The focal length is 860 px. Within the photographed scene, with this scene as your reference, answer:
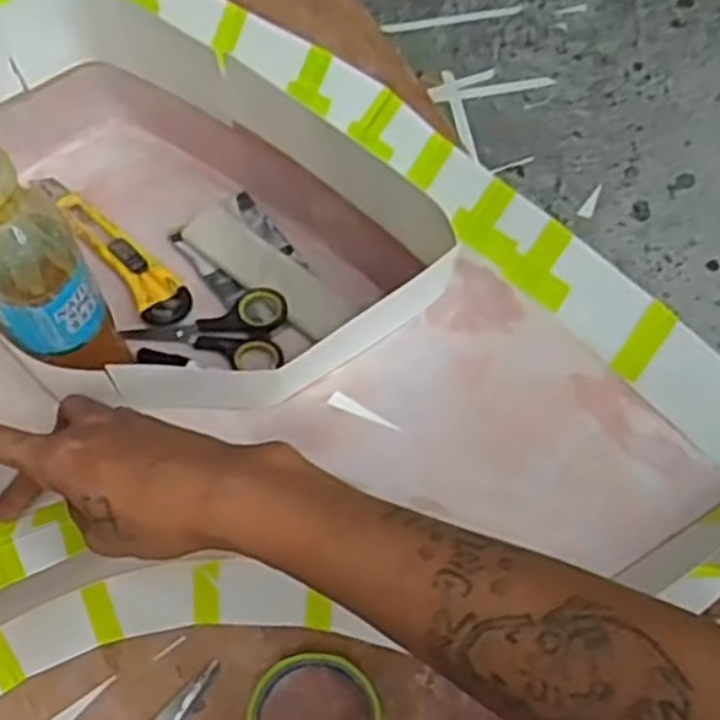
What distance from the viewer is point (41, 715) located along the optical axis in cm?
53.8

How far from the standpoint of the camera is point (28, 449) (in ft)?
1.296

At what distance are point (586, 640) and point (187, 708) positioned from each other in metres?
0.339

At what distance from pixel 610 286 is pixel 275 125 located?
0.240 m

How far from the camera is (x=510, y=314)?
0.532 m

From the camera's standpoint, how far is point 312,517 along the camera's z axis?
13.74 inches

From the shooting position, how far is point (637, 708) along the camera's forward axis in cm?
28.8

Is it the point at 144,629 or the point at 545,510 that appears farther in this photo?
the point at 144,629

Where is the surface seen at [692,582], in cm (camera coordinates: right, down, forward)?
(22.8, 15.5, 58.2)

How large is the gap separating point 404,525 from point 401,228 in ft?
0.827

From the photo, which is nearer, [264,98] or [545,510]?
[545,510]

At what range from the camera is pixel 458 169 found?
556mm

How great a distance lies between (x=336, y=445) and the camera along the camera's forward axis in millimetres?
491

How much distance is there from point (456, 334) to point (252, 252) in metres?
0.188

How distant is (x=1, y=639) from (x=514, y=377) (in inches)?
15.22

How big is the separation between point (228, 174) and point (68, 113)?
0.142 meters

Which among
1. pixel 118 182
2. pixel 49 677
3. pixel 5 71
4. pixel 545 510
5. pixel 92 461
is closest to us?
pixel 92 461

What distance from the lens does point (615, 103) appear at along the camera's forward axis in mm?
1118

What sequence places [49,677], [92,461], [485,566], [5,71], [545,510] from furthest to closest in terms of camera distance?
[5,71], [49,677], [545,510], [92,461], [485,566]

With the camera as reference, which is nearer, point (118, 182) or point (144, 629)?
point (144, 629)

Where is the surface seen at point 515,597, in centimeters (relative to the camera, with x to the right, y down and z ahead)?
(5.8, 9.1, 31.5)

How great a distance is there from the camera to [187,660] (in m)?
0.558

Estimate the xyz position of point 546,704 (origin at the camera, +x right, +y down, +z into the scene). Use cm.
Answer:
(6.8, 12.7, 30.2)
